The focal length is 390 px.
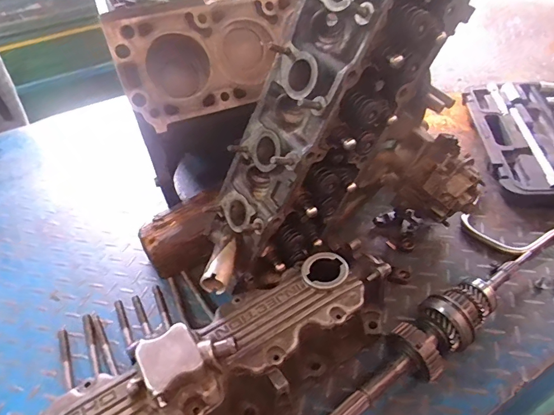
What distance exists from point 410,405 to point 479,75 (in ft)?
2.894

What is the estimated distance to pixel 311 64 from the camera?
1.315ft

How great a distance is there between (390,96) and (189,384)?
37.4cm

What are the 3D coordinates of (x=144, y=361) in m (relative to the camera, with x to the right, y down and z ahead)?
(-0.129, 0.151, 0.392)

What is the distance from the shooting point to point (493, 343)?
19.25 inches

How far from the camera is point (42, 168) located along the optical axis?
35.58 inches

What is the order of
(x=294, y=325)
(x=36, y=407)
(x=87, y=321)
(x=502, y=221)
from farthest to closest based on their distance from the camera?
(x=502, y=221)
(x=87, y=321)
(x=36, y=407)
(x=294, y=325)

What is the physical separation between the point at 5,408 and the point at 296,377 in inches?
14.22

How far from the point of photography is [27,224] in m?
0.752

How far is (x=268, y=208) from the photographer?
1.547 ft

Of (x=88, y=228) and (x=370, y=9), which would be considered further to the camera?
(x=88, y=228)

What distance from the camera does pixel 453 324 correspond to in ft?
1.471

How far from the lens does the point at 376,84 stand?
1.342 ft

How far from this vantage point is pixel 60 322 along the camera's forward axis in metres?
0.584

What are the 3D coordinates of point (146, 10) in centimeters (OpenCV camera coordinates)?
(-16.2, -24.7, 50.0)

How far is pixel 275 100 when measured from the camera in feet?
1.484

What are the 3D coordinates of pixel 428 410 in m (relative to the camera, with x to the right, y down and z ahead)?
(0.173, 0.232, 0.441)

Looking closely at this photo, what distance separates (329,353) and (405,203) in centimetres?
27.9

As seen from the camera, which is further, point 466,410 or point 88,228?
point 88,228

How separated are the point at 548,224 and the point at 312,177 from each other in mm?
438

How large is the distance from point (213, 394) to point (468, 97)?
835mm

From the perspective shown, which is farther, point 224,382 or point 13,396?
point 13,396

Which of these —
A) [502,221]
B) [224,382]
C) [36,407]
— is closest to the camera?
[224,382]
